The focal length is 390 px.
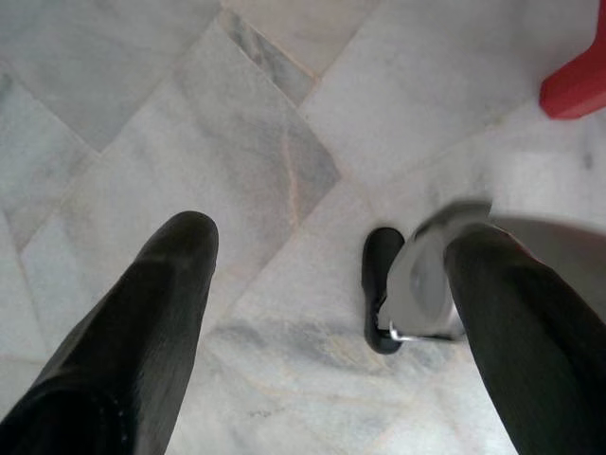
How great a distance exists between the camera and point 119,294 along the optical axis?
0.217 ft

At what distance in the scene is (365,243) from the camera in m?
0.615

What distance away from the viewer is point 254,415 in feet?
2.070

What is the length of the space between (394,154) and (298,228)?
0.194 metres

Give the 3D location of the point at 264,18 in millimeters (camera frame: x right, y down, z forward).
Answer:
(-67, -340, 621)

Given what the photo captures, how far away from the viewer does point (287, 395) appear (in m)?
0.627

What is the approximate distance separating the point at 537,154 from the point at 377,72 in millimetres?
285

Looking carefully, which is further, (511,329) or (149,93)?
(149,93)

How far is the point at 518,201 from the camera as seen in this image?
2.000ft

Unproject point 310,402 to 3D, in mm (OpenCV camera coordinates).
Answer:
(7, 282, 625)

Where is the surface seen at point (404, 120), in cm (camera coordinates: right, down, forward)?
(15.7, -17.2, 61.3)

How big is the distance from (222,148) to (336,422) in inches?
18.94

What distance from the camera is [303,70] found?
619 mm

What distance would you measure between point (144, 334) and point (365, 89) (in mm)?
616

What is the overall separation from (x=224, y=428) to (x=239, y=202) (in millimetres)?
374

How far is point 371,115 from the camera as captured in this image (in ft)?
2.018

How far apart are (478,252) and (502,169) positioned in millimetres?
600

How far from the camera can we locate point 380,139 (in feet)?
2.017

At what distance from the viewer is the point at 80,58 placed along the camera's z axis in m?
0.634
